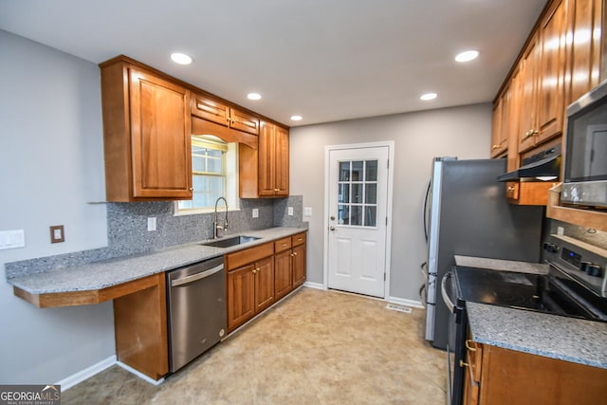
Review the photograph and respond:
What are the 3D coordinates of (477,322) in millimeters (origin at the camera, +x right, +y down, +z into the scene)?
(764, 529, 1142)

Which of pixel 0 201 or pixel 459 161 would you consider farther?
pixel 459 161

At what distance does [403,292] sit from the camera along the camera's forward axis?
3279 millimetres

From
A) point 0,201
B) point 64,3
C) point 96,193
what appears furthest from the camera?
point 96,193

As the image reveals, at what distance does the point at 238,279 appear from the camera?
257 centimetres

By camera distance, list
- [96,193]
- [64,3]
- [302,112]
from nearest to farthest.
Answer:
[64,3], [96,193], [302,112]

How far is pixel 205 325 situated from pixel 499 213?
2.60 metres

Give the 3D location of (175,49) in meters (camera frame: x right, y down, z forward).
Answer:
(-0.88, -1.05, 1.79)

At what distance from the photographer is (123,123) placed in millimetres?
1900

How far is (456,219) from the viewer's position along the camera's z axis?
7.34ft

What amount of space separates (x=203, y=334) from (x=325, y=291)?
1.91 metres

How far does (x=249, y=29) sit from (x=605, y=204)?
179cm

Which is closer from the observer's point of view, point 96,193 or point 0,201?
point 0,201

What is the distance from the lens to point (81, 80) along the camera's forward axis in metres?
1.92

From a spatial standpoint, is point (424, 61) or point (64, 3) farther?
point (424, 61)

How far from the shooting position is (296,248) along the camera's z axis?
3590mm

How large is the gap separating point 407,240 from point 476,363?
2.24 m

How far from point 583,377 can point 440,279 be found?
4.68 ft

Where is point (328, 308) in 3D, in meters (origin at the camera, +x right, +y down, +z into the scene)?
(0.31, 1.29, 3.16)

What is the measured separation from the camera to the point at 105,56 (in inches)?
73.9

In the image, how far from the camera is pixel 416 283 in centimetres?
321

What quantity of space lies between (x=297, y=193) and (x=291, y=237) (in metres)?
0.76

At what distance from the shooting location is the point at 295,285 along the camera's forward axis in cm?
361
